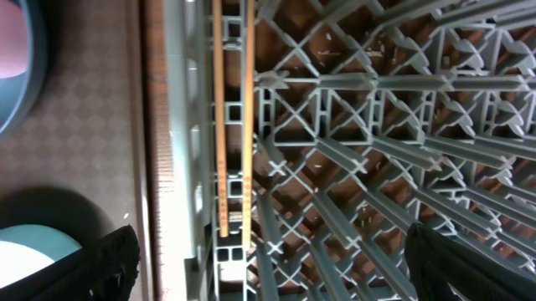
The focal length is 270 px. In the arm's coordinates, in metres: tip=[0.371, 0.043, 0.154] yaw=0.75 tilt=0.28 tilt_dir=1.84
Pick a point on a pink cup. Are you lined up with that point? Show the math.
Pink cup: pixel (13, 33)
Spot straight below the gripper: (244, 160)
Gap right in the image ≈ -0.173 m
Gap up in the image ≈ 0.101 m
Image right, in the arm's axes = (cos(yaw), sin(yaw)) = (cos(0.75), sin(0.75)) = (0.732, 0.682)
Image up, in the arm's axes = (-sin(yaw), cos(yaw)) = (-0.682, 0.732)
Move = gap right * image right + gap up * image up = -0.173 * (0.732, 0.682) + 0.101 * (-0.682, 0.732) = (-0.196, -0.044) m
Target = tip + move = (0.371, 0.043) + (-0.196, -0.044) = (0.175, -0.001) m
Distance to move = sqrt((-0.196)^2 + (-0.044)^2) = 0.201 m
Lined up (within 0.02 m)? 0.201 >= 0.02, so no
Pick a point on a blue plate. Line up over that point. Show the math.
Blue plate: pixel (21, 104)
Spot straight below the gripper: (244, 160)
Gap right in the image ≈ -0.149 m
Gap up in the image ≈ 0.049 m
Image right, in the arm's axes = (cos(yaw), sin(yaw)) = (cos(0.75), sin(0.75)) = (0.732, 0.682)
Image up, in the arm's axes = (-sin(yaw), cos(yaw)) = (-0.682, 0.732)
Move = gap right * image right + gap up * image up = -0.149 * (0.732, 0.682) + 0.049 * (-0.682, 0.732) = (-0.142, -0.066) m
Target = tip + move = (0.371, 0.043) + (-0.142, -0.066) = (0.229, -0.023) m
Distance to move = sqrt((-0.142)^2 + (-0.066)^2) = 0.157 m
Lined up already (within 0.02 m)? 0.157 >= 0.02, so no
